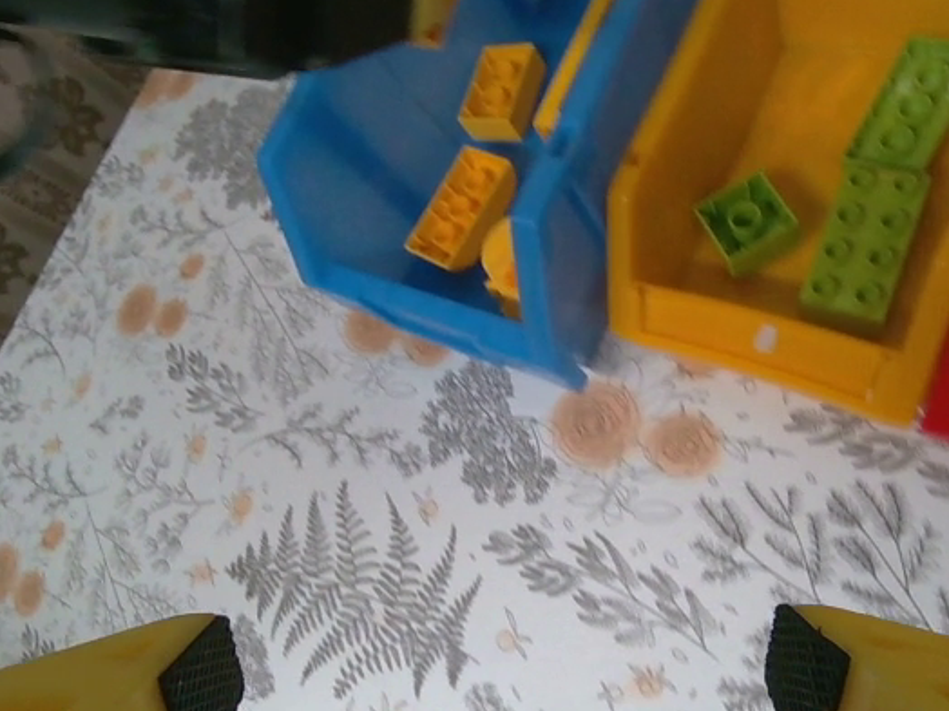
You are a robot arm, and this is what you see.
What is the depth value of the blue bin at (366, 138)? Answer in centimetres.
34.9 centimetres
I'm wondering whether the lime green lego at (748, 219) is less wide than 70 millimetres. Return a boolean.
True
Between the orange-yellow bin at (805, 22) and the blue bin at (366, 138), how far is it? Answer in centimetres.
21.0 centimetres
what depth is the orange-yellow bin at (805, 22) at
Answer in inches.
12.5 inches
